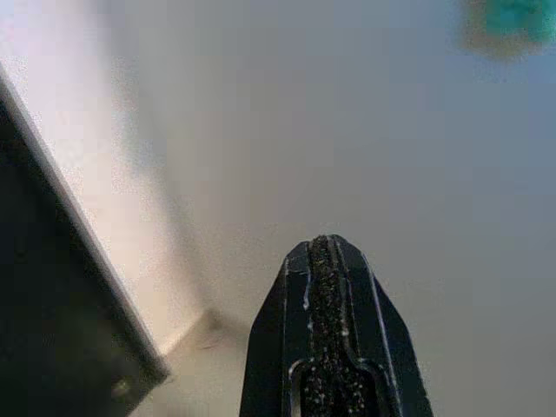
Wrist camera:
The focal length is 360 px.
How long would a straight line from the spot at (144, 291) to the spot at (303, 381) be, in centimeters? Around 87.8 centimeters.
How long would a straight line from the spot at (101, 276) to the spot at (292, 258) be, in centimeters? Around 76.6 centimeters.
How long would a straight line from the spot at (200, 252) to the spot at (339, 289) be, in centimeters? Around 82.1 centimeters.
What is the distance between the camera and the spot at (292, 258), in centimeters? Maybe 9.2 centimeters.
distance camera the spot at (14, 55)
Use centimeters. I'd estimate 50.6 centimeters.
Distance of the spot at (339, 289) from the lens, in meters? Somewhere near 0.079 meters.
